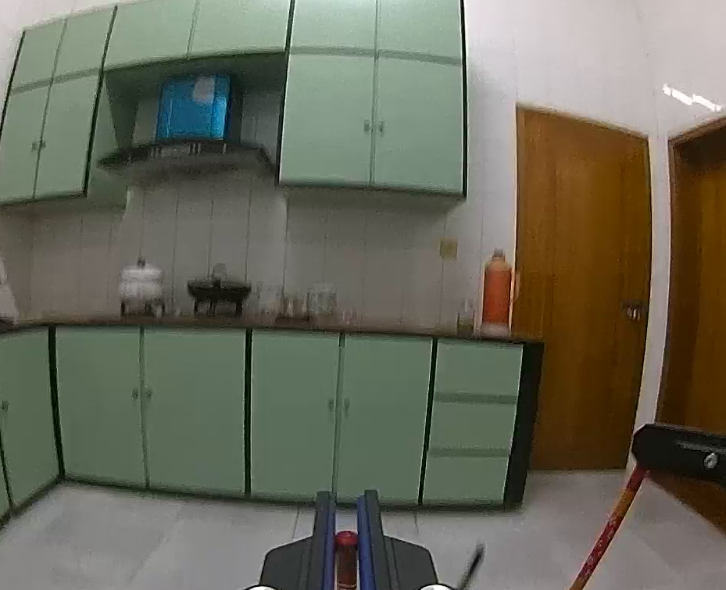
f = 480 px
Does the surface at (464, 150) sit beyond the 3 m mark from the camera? No.
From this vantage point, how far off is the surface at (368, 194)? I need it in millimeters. Roughly 2215 mm.
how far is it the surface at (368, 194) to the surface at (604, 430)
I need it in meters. Roughly 1.866 m.
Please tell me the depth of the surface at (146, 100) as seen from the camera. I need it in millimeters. Roughly 2345 mm.
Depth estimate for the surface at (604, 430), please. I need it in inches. Roughly 97.3 in.
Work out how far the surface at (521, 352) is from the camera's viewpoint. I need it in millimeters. Roughly 1879 mm.
